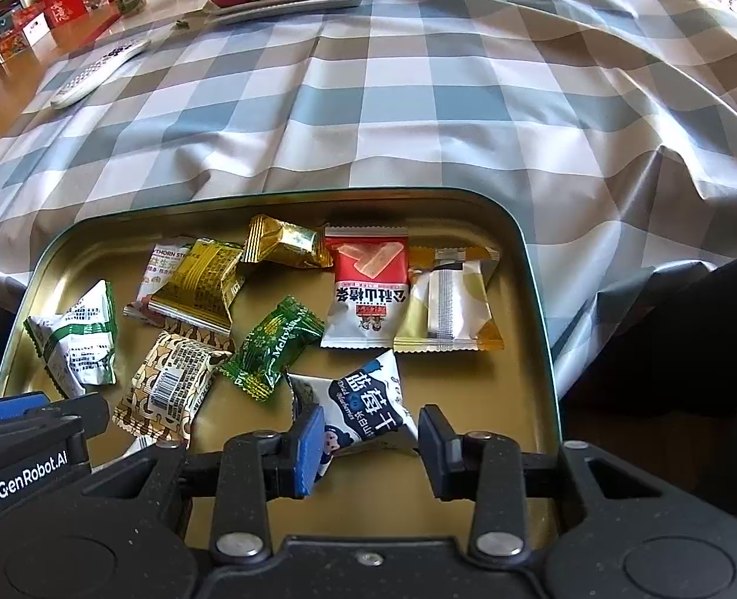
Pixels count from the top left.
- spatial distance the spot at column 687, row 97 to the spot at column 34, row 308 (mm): 625
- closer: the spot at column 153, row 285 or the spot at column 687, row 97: spot at column 153, row 285
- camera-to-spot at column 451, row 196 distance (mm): 248
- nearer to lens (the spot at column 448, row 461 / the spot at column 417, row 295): spot at column 448, row 461
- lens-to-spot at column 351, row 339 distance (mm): 226
